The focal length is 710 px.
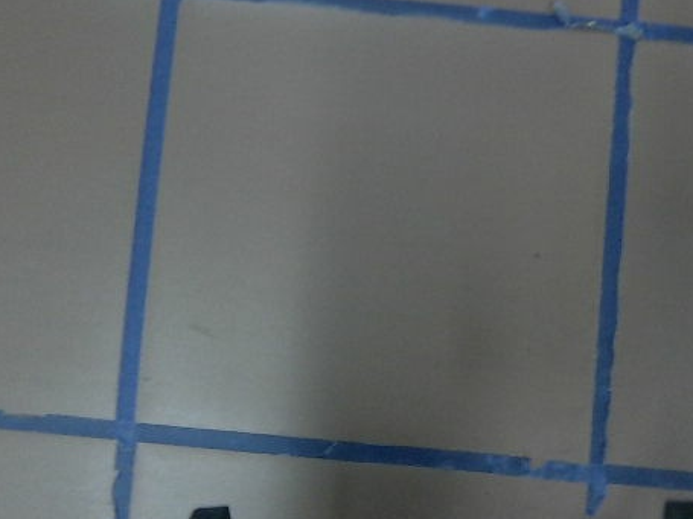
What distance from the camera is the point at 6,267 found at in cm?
37.9

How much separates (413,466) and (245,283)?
12.9cm

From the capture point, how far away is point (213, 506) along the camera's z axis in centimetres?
36.5

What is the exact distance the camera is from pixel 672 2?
37.5 cm

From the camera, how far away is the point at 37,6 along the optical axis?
38.9 centimetres

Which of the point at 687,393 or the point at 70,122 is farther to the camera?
the point at 70,122

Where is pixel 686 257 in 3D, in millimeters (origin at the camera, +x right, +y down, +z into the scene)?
(180, -1, 364)

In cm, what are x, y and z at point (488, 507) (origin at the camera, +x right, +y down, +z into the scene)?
(7.3, 12.8, 35.9)

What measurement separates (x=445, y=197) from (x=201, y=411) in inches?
6.66

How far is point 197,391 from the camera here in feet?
1.214

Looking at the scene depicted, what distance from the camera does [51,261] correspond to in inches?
14.88

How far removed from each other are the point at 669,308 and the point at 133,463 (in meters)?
0.290

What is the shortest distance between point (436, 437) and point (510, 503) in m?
0.051

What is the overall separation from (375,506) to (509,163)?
0.631 feet

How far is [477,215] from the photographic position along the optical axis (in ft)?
1.216

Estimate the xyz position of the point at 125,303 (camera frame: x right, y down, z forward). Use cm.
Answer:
(-11.5, 2.3, 37.5)

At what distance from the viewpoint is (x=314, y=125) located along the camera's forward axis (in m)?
0.378

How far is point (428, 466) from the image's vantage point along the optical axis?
0.362 metres

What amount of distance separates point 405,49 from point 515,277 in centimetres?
13.6

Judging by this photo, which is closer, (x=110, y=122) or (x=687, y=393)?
(x=687, y=393)
